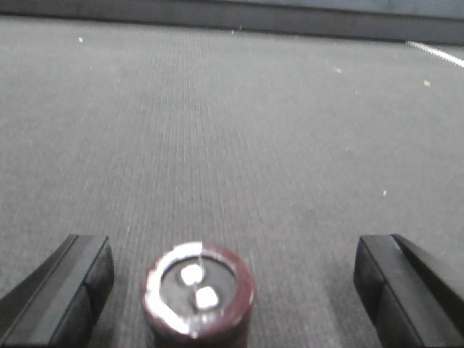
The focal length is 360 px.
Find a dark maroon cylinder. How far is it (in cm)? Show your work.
Pixel: (198, 293)
Edges: (141, 295), (254, 295)
Apparent size = 254 - 141 = 113 px
Physical size ~ 2.9 cm
Distance = focal length * physical size / apparent size = 360 * 2.9 / 113 = 9.2 cm
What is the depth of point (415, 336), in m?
0.073
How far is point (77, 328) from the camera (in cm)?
8.5
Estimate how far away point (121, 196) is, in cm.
18.5
